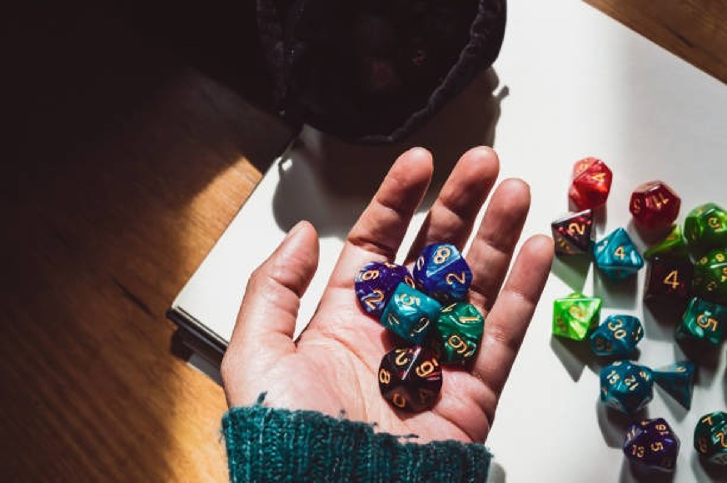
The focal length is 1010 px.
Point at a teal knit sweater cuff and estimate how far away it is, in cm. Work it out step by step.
Position in the image: (338, 450)
Opposite edges: (225, 437), (489, 465)
Apparent size = sqrt((489 - 225)^2 + (465 - 437)^2) = 265 px
Actual size: about 9.3 cm
Depth = focal length * actual size / apparent size = 1010 * 9.3 / 265 = 35.4 cm
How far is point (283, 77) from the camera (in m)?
0.413
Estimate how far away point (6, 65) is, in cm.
49.2
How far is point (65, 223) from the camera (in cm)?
47.5
